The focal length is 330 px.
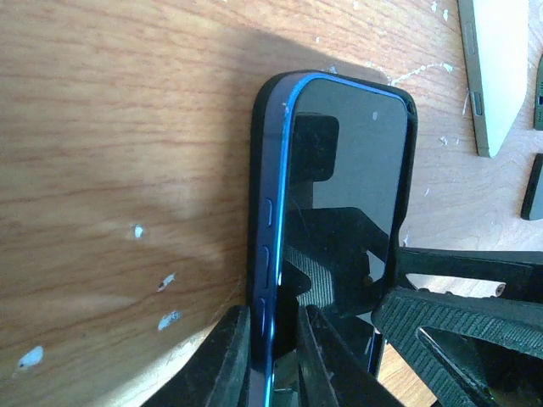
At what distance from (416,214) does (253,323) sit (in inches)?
4.74

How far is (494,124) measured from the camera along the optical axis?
20.8 centimetres

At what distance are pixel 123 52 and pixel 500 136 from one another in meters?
0.24

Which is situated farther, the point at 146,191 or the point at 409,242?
the point at 409,242

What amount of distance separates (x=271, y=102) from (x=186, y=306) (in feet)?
0.20

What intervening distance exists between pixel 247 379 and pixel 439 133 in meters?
0.15

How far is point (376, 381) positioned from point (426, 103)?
0.462 feet

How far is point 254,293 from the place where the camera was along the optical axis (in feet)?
0.31

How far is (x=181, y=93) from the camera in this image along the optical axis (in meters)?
0.08

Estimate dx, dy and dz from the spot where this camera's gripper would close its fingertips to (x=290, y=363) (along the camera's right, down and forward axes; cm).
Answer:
(0.5, 1.2, 0.2)

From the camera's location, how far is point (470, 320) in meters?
0.10

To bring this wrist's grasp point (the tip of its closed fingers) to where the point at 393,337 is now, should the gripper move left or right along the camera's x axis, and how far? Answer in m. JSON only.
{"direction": "right", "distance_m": 0.042}

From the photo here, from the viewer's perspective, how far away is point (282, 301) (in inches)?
3.65

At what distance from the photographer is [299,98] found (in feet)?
0.28

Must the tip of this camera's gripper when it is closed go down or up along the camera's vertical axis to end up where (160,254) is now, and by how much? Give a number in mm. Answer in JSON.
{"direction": "up", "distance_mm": 22}

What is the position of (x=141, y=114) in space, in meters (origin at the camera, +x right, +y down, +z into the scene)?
(-0.028, -0.020, 0.073)

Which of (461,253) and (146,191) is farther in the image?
(461,253)

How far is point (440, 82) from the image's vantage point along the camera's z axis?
163 mm

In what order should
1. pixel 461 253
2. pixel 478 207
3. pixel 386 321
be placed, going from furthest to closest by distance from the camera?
1. pixel 478 207
2. pixel 461 253
3. pixel 386 321

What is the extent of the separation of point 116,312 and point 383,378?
0.18 metres

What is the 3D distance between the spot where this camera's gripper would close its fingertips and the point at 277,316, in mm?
5

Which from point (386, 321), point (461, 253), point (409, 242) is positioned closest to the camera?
point (386, 321)

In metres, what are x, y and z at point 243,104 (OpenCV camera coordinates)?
(-0.007, -0.027, 0.090)

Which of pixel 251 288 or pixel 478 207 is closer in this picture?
pixel 251 288

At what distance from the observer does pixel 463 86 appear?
182 mm

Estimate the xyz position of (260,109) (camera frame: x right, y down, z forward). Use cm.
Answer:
(-0.2, -2.5, 8.9)

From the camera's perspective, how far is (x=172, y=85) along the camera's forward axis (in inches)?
2.99
